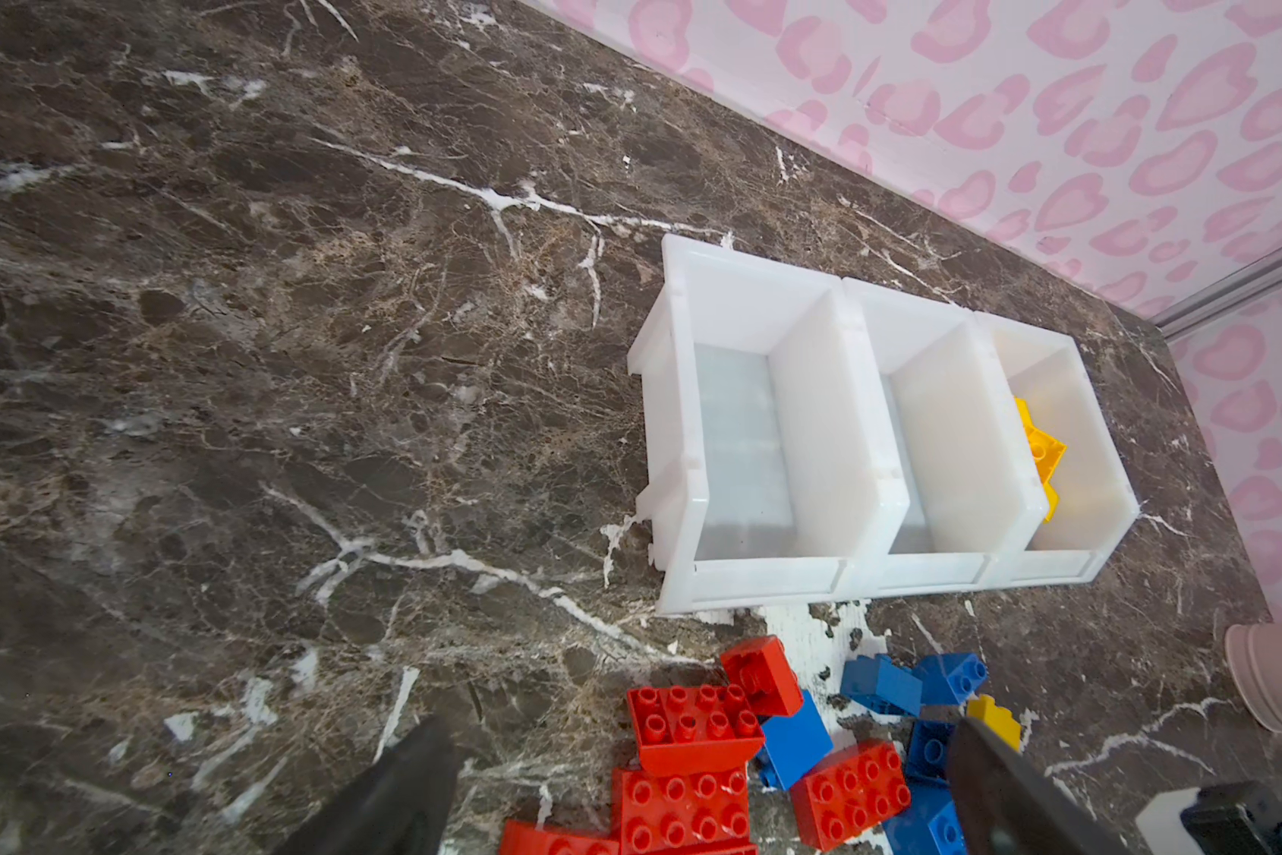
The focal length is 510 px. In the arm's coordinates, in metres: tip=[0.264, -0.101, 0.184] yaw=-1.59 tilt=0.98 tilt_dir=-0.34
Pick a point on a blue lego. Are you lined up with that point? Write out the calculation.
Blue lego: pixel (879, 685)
Where the gripper would land if lowered vertically: (538, 724)
Error right in the picture ≈ 0.179 m
Error up in the picture ≈ 0.017 m
Picture right, in the arm's axes = (cos(yaw), sin(yaw)) = (cos(-1.59), sin(-1.59)) = (-0.019, -1.000)
Picture up, in the arm's axes = (-sin(yaw), cos(yaw)) = (1.000, -0.019)
Move = error right * picture right + error up * picture up = 0.179 * (-0.019, -1.000) + 0.017 * (1.000, -0.019) = (0.014, -0.179) m
New position = tip + move = (0.264, -0.101) + (0.014, -0.179) = (0.278, -0.280) m
Distance to move = sqrt(0.014^2 + (-0.179)^2) = 0.180 m
Lined up (within 0.02 m)? 0.180 >= 0.02, so no
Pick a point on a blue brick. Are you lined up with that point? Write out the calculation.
Blue brick: pixel (924, 833)
Where the gripper would land if lowered vertically: (538, 724)
Error right in the picture ≈ 0.198 m
Error up in the picture ≈ -0.049 m
Picture right, in the arm's axes = (cos(yaw), sin(yaw)) = (cos(-1.59), sin(-1.59)) = (-0.019, -1.000)
Picture up, in the arm's axes = (-sin(yaw), cos(yaw)) = (1.000, -0.019)
Move = error right * picture right + error up * picture up = 0.198 * (-0.019, -1.000) + (-0.049) * (1.000, -0.019) = (-0.053, -0.197) m
New position = tip + move = (0.264, -0.101) + (-0.053, -0.197) = (0.211, -0.298) m
Distance to move = sqrt((-0.053)^2 + (-0.197)^2) = 0.204 m
Lined up (within 0.02 m)? 0.204 >= 0.02, so no
